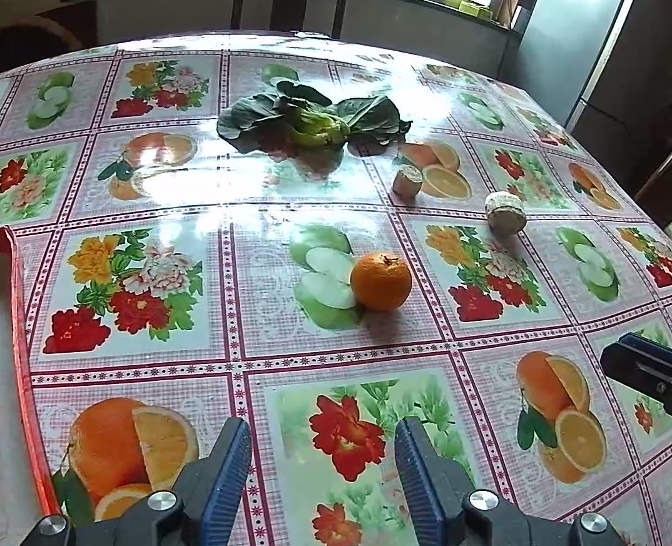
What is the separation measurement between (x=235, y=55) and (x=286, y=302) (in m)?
0.326

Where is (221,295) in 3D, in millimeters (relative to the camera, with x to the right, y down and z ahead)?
(-64, 12, 211)

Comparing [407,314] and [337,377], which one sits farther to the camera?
[407,314]

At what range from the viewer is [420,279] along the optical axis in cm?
25.2

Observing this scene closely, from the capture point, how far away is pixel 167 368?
6.86 inches

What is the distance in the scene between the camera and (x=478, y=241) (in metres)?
0.297

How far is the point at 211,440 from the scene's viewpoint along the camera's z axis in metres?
0.154

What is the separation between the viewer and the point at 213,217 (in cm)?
25.1

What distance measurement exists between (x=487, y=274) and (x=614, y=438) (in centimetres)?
15.4

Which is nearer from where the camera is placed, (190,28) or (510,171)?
(510,171)

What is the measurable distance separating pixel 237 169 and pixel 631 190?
5.913ft

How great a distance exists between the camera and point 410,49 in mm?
1424

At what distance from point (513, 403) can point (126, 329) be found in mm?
223

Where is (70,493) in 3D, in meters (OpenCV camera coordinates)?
(-0.119, 0.094, 0.120)

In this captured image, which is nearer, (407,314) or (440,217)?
(407,314)

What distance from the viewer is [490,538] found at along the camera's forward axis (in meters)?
0.058

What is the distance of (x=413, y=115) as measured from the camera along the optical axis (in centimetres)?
39.7
